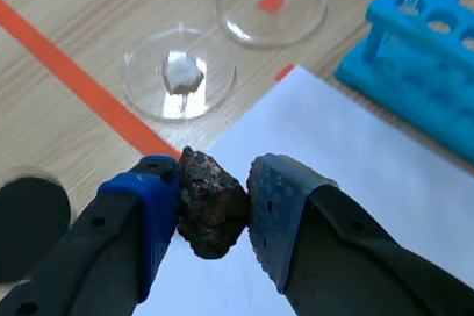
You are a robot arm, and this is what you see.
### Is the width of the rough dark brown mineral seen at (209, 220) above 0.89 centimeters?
yep

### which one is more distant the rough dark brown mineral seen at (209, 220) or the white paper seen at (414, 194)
the white paper

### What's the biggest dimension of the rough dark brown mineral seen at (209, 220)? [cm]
Approximately 2.9 centimeters.

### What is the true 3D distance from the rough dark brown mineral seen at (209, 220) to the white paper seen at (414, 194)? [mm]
Around 219 millimeters.

